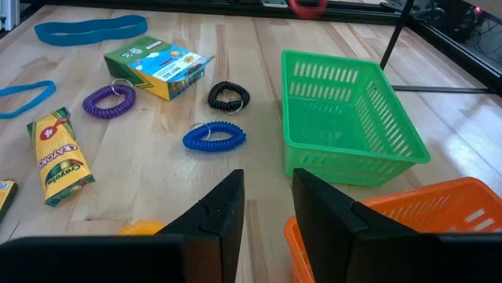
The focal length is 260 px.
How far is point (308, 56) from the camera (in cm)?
29.2
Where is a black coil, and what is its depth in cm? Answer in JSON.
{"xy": [230, 106], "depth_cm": 28.9}
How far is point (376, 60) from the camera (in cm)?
42.7
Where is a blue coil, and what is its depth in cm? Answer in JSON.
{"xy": [194, 142], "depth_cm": 24.2}
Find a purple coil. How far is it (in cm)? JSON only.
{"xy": [107, 113], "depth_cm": 26.4}
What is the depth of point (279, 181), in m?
0.233
